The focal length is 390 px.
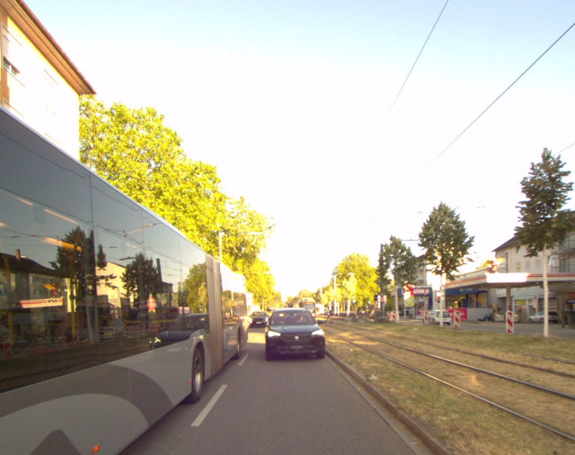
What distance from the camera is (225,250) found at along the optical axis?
2089 inches

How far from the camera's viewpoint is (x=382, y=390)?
6.53 m

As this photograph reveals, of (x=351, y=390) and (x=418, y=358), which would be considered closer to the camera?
(x=351, y=390)

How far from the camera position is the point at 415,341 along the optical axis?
59.4 ft

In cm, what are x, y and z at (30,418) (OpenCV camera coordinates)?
(-160, 116, 216)

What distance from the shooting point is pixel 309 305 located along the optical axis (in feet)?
189

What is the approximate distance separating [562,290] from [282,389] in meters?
54.7

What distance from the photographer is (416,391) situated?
6623mm

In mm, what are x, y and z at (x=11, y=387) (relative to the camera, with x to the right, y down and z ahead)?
(-1990, 1134, 2561)

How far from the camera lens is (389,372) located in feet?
29.2

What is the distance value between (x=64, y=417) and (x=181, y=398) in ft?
9.91

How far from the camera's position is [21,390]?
8.37 ft

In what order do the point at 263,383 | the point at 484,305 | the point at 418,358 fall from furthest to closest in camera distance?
the point at 484,305 > the point at 418,358 > the point at 263,383

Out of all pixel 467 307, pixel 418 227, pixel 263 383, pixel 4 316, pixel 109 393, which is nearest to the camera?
pixel 109 393

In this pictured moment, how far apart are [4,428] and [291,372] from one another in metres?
8.19

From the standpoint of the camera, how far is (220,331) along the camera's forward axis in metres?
8.87

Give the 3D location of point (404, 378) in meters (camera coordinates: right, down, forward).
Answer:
(2.67, 3.39, 8.30)

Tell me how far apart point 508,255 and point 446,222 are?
46.2 metres

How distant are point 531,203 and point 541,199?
0.40m

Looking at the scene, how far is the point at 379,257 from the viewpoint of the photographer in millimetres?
34933

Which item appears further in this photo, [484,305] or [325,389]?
[484,305]

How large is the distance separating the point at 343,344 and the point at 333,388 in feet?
32.2
